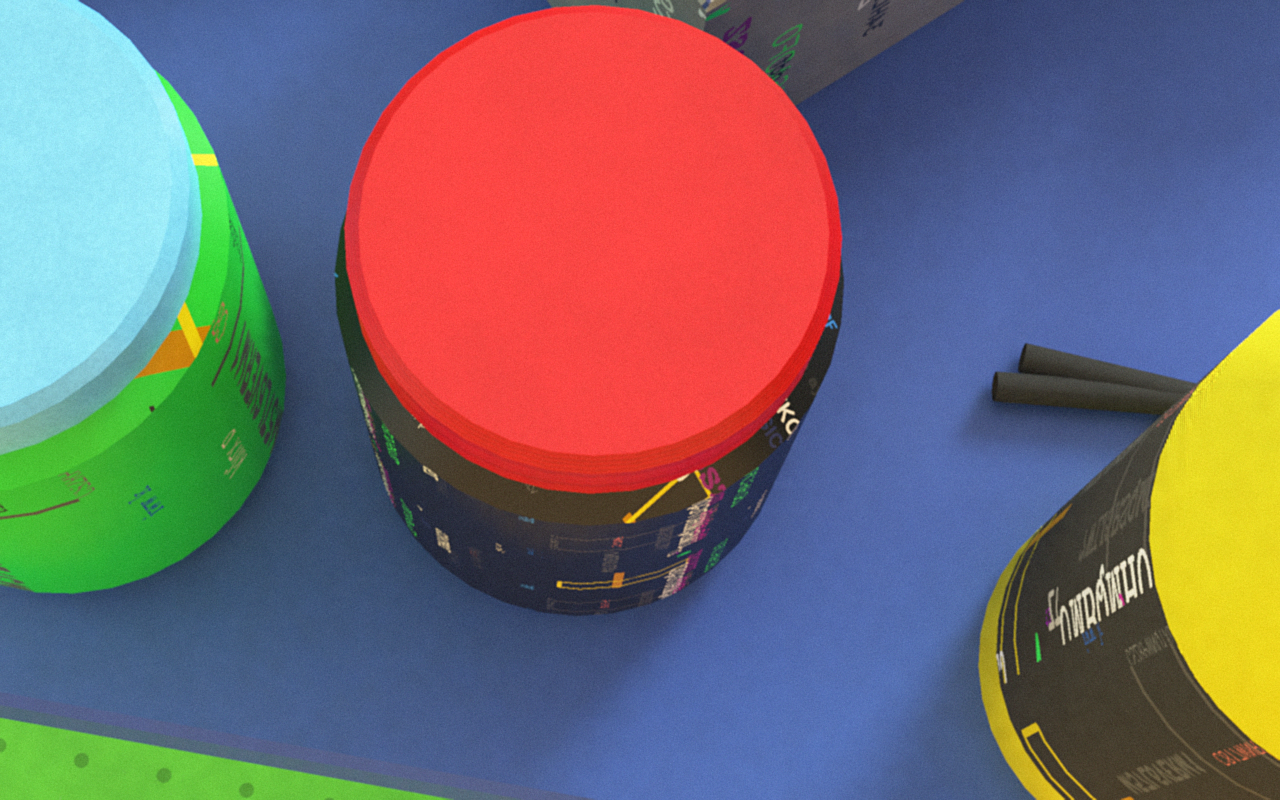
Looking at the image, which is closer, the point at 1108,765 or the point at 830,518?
the point at 1108,765

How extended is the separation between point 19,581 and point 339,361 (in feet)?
0.220

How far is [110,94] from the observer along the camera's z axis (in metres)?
0.285

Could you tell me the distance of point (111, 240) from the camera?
27.9cm

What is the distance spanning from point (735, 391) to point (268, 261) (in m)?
0.133

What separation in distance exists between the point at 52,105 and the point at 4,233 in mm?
19

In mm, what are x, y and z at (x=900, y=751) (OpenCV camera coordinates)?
(45, 60, 365)

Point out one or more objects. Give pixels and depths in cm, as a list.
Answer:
- jar [587,303]: 28.1 cm

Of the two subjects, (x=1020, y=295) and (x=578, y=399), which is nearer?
(x=578, y=399)

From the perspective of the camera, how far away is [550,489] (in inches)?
11.30

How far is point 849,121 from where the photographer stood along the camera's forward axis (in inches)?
15.60

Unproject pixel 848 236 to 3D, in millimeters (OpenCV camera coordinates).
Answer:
(38, -30, 390)

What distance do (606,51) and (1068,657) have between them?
110 mm

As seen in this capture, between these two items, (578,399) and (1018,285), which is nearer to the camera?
(578,399)

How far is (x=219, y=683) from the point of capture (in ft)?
1.189

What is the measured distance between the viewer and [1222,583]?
24.7 centimetres

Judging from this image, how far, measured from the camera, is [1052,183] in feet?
1.296

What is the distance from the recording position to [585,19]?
0.957 ft
